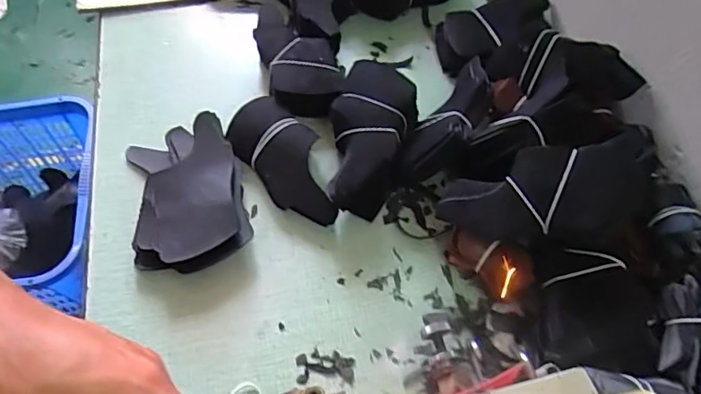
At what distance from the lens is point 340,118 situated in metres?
0.496

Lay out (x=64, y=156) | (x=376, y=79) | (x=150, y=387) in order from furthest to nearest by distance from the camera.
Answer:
1. (x=64, y=156)
2. (x=376, y=79)
3. (x=150, y=387)

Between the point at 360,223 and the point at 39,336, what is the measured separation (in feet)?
1.049

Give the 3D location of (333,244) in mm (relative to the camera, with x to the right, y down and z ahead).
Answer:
(-16, 46, 486)

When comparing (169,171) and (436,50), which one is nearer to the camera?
(169,171)

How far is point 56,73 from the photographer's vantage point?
5.025 ft

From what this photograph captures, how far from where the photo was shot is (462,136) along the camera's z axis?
46.6 cm

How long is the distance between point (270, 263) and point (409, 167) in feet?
0.517

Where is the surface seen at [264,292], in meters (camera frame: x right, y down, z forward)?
(-0.077, 0.086, 0.460)

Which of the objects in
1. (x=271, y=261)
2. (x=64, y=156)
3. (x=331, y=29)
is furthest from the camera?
(x=64, y=156)

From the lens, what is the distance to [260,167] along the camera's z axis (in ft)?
1.646

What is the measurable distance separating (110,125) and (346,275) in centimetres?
29.6

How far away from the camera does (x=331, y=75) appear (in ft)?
1.753

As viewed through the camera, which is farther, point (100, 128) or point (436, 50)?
point (436, 50)

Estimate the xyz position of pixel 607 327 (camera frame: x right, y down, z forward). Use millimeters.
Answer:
(203, 103, 404)

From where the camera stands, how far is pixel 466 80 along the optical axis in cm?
54.3

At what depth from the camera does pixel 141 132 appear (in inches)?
20.93

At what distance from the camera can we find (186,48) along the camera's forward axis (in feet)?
1.978

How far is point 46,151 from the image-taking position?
3.993 ft

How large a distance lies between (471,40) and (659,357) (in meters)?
0.397

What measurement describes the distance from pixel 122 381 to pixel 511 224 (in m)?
0.324

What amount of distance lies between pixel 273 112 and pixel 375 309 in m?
0.220
